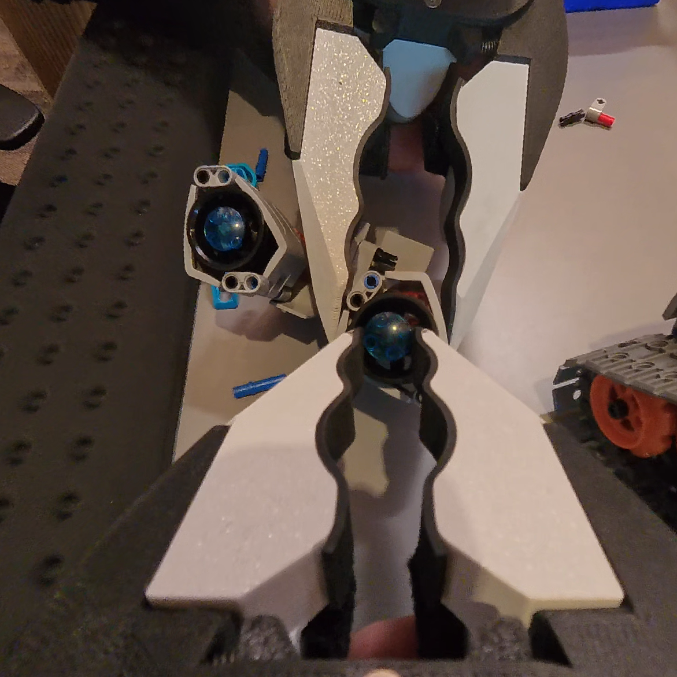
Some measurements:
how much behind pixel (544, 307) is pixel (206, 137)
Something like 73 mm.
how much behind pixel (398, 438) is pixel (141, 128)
Something like 97 mm.
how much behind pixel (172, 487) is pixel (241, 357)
Something like 144 mm.
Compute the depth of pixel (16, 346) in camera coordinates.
Roughly 216 mm.
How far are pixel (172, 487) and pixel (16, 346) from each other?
They're about 173 mm apart.
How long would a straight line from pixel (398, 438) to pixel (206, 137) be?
approx 215 mm
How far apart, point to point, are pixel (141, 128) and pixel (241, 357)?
It comes to 158 mm.
